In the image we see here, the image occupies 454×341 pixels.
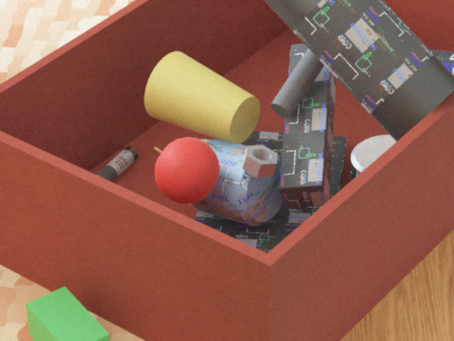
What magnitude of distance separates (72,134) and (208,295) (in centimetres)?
35.5

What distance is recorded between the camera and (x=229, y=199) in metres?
1.519

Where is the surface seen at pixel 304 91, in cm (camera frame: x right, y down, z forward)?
(8.2, -8.4, 156.1)

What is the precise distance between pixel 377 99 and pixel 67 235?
0.336 metres

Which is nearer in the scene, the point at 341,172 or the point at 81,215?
the point at 81,215

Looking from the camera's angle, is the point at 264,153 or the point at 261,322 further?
the point at 264,153

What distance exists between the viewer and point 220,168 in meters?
1.527

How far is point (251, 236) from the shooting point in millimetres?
1559

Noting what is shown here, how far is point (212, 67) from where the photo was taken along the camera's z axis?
1815mm

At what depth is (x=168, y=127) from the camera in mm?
1752

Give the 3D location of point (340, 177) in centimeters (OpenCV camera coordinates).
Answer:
(12.6, 0.7, 164.1)

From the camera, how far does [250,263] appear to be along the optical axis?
4.241ft

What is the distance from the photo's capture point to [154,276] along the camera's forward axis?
1.392 m

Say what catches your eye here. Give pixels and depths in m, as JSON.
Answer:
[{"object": "battery", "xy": [118, 164], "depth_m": 1.665}, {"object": "box", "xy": [308, 141], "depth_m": 1.540}]

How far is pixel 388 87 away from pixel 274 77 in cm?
38.4

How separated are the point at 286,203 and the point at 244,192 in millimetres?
51

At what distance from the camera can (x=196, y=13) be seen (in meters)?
1.747
